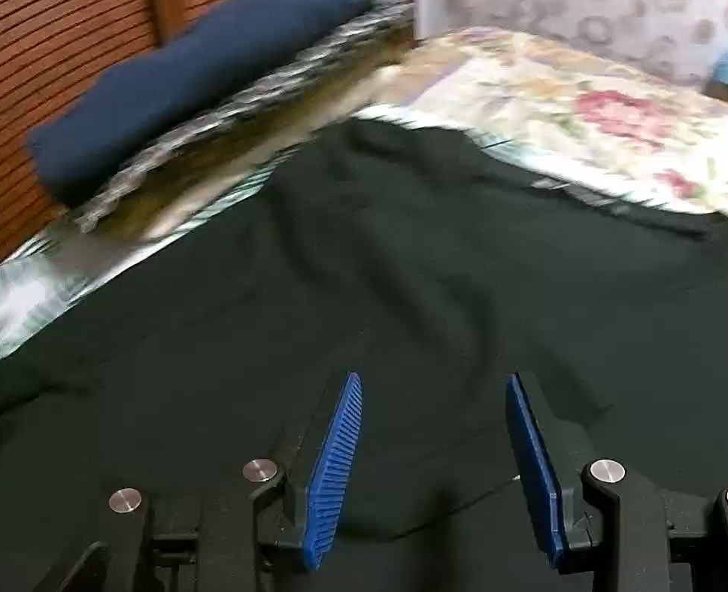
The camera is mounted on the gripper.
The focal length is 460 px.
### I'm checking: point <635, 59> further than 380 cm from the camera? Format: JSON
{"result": false}

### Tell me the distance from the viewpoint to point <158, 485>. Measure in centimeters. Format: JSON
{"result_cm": 19.2}

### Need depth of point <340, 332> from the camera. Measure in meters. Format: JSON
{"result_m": 0.245}

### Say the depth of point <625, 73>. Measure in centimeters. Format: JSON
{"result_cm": 112.1}

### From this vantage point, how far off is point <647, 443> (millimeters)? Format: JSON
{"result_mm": 179}

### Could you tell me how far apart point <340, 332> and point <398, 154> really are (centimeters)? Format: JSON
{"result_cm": 15.8}

